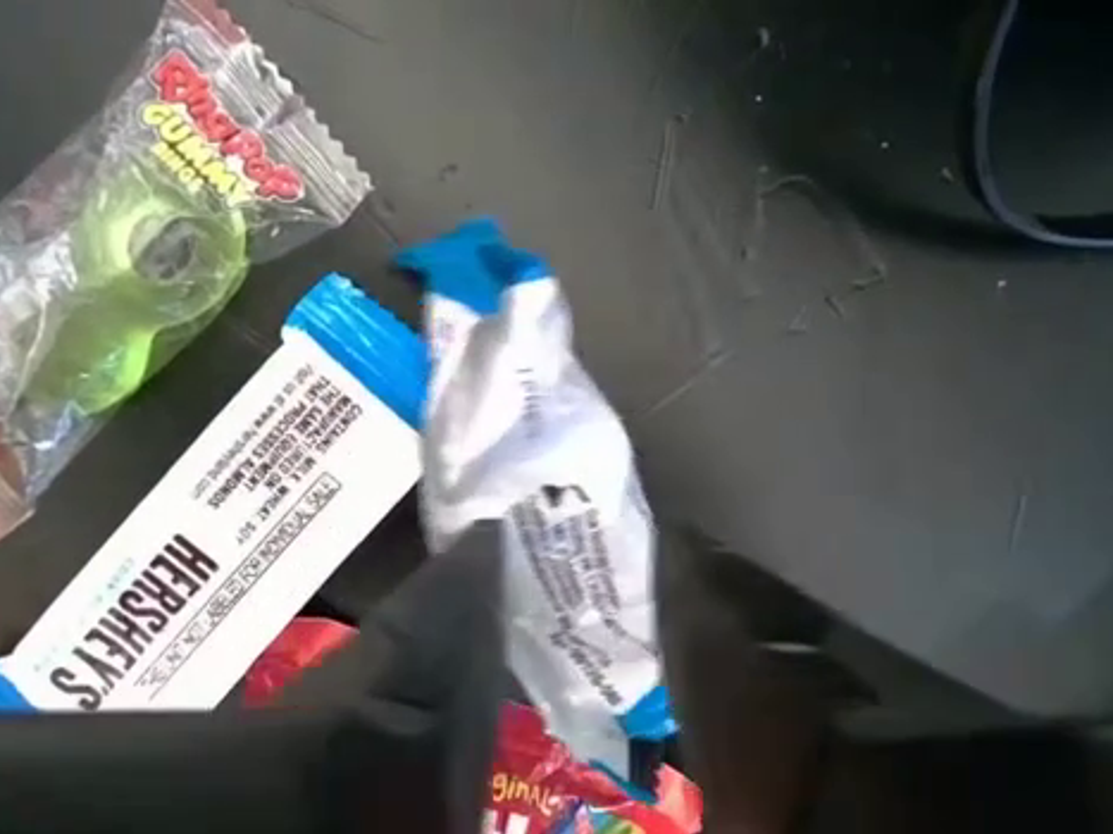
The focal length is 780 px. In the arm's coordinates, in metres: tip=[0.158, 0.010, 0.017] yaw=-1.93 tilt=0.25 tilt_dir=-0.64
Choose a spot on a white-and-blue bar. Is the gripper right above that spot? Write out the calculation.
White-and-blue bar: at (537, 511)
Where the gripper would land: (584, 556)
Gap right in the picture: about -0.007 m
Gap up in the picture: about 0.007 m
Picture right, in the arm's axes = (cos(yaw), sin(yaw)) = (cos(-1.93), sin(-1.93)) = (-0.352, -0.936)
Picture up, in the arm's axes = (-sin(yaw), cos(yaw)) = (0.936, -0.352)
Move = gap right * picture right + gap up * picture up = -0.007 * (-0.352, -0.936) + 0.007 * (0.936, -0.352) = (0.009, 0.004) m
New position = tip + move = (0.158, 0.010) + (0.009, 0.004) = (0.167, 0.014) m
Distance to move = sqrt(0.009^2 + 0.004^2) = 0.010 m
Lined up (within 0.02 m)? 0.010 < 0.02, so yes
